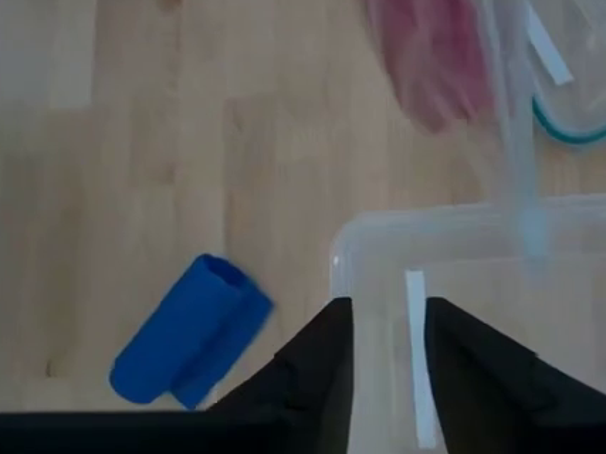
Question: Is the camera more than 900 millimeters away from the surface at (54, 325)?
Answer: no

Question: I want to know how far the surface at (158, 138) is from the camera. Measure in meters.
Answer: 0.395 meters.

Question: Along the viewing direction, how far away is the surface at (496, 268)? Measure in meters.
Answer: Its depth is about 0.300 meters.

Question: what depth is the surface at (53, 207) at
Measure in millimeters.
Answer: Maybe 414 millimeters.

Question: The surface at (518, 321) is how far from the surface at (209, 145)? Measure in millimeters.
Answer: Approximately 267 millimeters.

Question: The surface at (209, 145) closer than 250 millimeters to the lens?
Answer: no

